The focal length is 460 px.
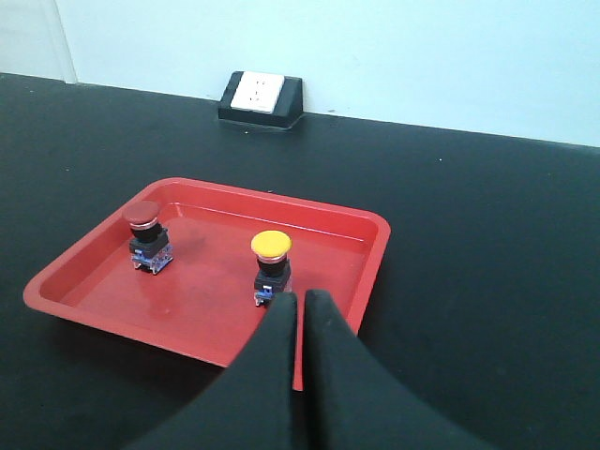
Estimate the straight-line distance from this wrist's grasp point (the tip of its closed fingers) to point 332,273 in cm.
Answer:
40.3

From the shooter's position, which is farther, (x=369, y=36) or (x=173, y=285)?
(x=369, y=36)

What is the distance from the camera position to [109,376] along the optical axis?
414 mm

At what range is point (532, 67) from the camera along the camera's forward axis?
74.9 centimetres

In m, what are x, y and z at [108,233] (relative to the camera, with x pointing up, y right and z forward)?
(-0.028, -0.226, 0.548)

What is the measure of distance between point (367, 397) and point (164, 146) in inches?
30.84

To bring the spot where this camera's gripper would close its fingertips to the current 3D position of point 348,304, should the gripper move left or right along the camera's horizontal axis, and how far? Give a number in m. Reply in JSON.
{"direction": "right", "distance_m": 0.049}

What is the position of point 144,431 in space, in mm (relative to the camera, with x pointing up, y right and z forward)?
(-176, -123, 371)

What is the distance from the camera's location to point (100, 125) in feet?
2.89

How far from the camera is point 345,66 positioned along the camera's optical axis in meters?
0.85

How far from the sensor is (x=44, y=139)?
83.3 cm

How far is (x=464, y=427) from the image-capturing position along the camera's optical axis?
371 mm

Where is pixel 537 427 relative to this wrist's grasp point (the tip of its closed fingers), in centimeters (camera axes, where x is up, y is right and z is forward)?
(-14.2, 18.7, 24.8)

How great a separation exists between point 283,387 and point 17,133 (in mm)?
949

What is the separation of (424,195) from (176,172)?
14.84 inches

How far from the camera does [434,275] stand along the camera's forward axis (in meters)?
0.52

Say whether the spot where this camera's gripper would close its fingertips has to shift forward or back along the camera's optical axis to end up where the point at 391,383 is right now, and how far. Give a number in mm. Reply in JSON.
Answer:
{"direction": "back", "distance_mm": 43}

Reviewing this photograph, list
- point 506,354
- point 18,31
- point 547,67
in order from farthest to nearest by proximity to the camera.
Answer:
1. point 18,31
2. point 547,67
3. point 506,354

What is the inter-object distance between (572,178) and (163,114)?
0.72m

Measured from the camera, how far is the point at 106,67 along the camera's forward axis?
1.05m

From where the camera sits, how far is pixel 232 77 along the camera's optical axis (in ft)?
3.00

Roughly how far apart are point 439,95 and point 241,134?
1.177 ft

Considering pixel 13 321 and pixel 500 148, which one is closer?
pixel 13 321

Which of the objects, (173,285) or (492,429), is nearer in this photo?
(492,429)

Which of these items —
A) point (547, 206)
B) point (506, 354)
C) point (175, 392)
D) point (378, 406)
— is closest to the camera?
point (378, 406)

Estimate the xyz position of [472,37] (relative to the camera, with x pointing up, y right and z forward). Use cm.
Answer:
(27.9, 27.7, 75.5)

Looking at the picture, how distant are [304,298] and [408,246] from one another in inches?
18.45
